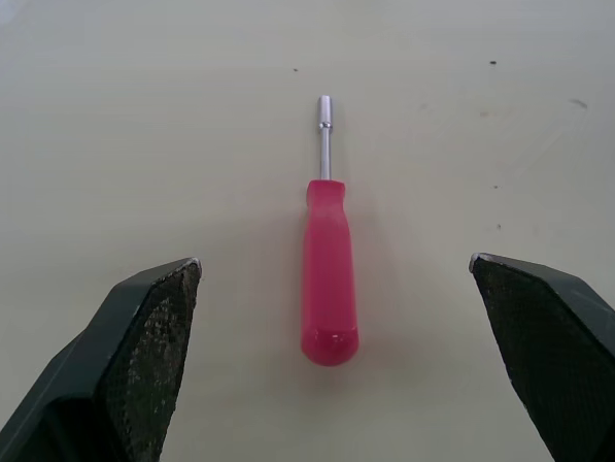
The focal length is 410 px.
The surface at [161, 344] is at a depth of 0.076 m.
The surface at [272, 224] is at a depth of 0.171 m.
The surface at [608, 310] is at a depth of 0.068 m.
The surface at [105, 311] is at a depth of 0.067 m.
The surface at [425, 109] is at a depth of 0.235 m.
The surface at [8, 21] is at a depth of 0.296 m.
